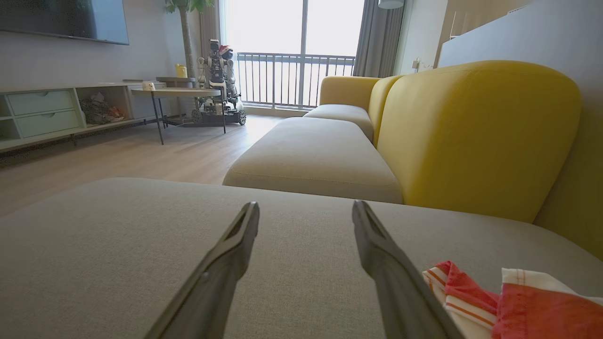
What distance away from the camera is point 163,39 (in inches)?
108.27

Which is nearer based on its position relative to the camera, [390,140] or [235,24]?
[390,140]

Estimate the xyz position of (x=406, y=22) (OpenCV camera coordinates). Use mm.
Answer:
(1227, -1713, 2671)

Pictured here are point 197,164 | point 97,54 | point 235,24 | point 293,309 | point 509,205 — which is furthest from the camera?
point 235,24

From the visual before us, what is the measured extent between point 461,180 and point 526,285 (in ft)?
1.380

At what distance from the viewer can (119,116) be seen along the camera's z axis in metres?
2.148

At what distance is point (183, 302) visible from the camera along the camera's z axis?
61mm

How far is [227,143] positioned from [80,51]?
60.07 inches

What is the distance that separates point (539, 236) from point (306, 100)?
3.401 meters

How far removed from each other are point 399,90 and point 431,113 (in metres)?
0.563

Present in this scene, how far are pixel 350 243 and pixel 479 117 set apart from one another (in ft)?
1.442

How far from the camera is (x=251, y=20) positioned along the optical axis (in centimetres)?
332.9

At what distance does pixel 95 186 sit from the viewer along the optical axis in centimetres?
51.0

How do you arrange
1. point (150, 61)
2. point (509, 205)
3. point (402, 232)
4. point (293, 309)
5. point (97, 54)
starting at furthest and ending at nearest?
point (150, 61) → point (97, 54) → point (509, 205) → point (402, 232) → point (293, 309)

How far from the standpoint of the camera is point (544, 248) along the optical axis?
358 millimetres

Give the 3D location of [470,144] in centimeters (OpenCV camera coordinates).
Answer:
(39.5, -5.8, 53.7)

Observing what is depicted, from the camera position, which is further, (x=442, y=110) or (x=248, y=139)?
(x=248, y=139)

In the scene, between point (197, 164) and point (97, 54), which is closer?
point (197, 164)

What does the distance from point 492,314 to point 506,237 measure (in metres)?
0.236

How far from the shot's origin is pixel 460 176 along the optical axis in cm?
56.4

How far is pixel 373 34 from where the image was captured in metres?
3.015

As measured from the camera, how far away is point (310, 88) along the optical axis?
138.10 inches

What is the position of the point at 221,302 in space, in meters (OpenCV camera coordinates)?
(-0.024, 0.040, 0.070)
